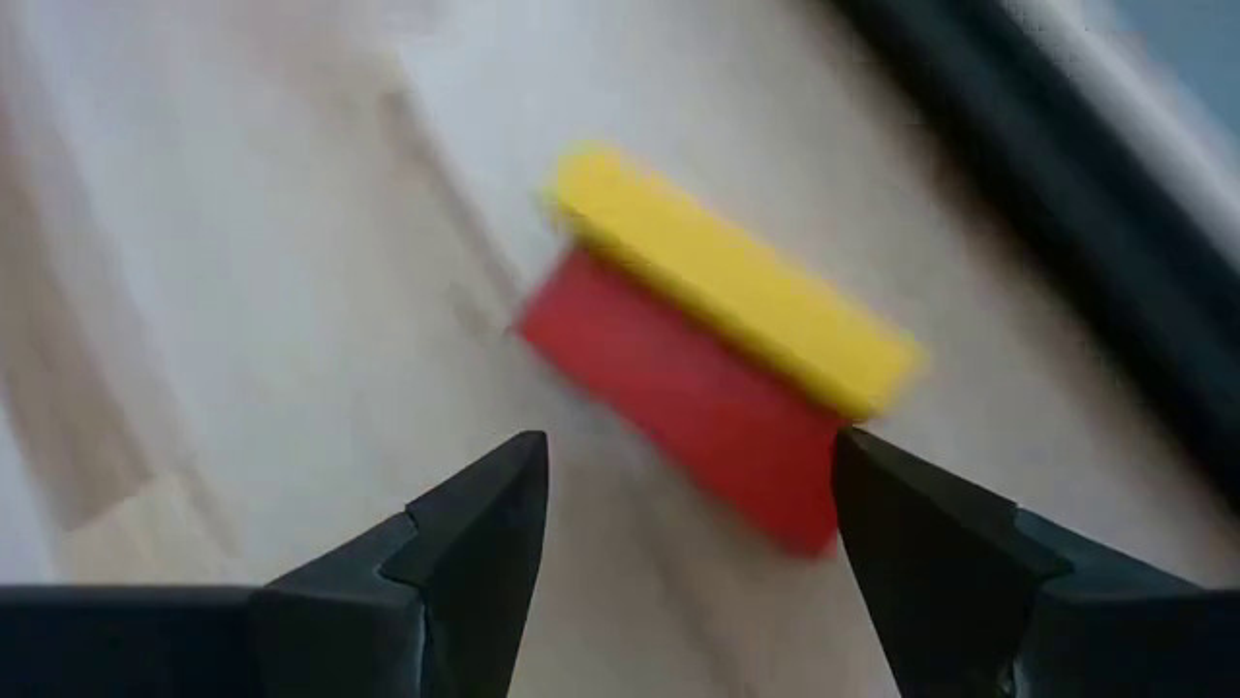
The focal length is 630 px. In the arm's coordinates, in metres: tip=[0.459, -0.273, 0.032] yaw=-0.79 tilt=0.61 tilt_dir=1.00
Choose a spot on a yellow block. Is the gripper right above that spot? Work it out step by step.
Yellow block: pixel (737, 282)
Where the gripper would land: (692, 464)
Gap right in the image ≈ 0.009 m
Gap up in the image ≈ 0.032 m
Image right, in the arm's axes = (cos(yaw), sin(yaw)) = (cos(-0.79), sin(-0.79)) = (0.704, -0.710)
Image up, in the arm's axes = (-sin(yaw), cos(yaw)) = (0.710, 0.704)
Move = gap right × image right + gap up × image up = 0.009 × (0.704, -0.710) + 0.032 × (0.710, 0.704) = (0.029, 0.016) m
Goal = tip + move = (0.459, -0.273) + (0.029, 0.016) = (0.488, -0.257) m
Length of the move = √(0.029² + 0.016²) = 0.033 m
Lined up (within 0.02 m)? 0.033 ≥ 0.02, so no
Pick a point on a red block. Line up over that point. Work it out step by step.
Red block: pixel (677, 396)
Where the gripper would land: (692, 464)
Gap right in the image ≈ -0.003 m
Gap up in the image ≈ 0.013 m
Image right, in the arm's axes = (cos(yaw), sin(yaw)) = (cos(-0.79), sin(-0.79)) = (0.704, -0.710)
Image up, in the arm's axes = (-sin(yaw), cos(yaw)) = (0.710, 0.704)
Move = gap right × image right + gap up × image up = -0.003 × (0.704, -0.710) + 0.013 × (0.710, 0.704) = (0.007, 0.011) m
Goal = tip + move = (0.459, -0.273) + (0.007, 0.011) = (0.466, -0.262) m
Length of the move = √(0.007² + 0.011²) = 0.013 m
Lined up before moving (within 0.02 m)? 0.013 < 0.02, so yes
